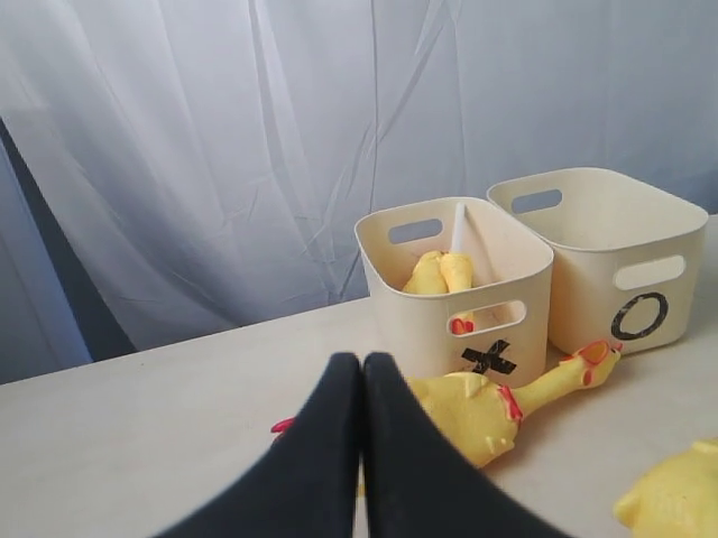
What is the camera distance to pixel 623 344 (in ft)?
1.998

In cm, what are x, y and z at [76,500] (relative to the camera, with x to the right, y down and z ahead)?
(-27.2, 24.9, 54.1)

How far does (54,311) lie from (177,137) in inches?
19.63

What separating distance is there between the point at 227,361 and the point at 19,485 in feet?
0.823

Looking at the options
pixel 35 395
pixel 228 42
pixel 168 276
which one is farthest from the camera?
pixel 168 276

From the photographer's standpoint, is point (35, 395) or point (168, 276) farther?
point (168, 276)

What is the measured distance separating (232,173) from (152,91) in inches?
6.38

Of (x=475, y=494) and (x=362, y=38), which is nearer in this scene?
(x=475, y=494)

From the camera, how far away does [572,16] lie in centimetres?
84.6

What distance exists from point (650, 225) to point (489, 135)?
1.014ft

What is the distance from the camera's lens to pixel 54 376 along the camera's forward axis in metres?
0.750

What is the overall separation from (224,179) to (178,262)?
0.199 metres

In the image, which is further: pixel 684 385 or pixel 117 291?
pixel 117 291

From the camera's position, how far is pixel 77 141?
2.780ft

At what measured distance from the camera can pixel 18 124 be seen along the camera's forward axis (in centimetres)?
84.0

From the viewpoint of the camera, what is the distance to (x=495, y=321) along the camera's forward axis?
71.4cm

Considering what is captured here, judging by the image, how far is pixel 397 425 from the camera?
3.36 inches

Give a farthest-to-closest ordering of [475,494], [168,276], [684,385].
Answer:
[168,276], [684,385], [475,494]

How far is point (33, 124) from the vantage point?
0.838 meters

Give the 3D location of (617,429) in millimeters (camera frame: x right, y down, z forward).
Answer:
(247, 177, 529)

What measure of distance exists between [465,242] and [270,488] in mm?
702

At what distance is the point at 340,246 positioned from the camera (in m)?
0.943

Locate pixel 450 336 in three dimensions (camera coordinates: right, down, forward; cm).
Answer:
(9.0, 9.0, 53.3)
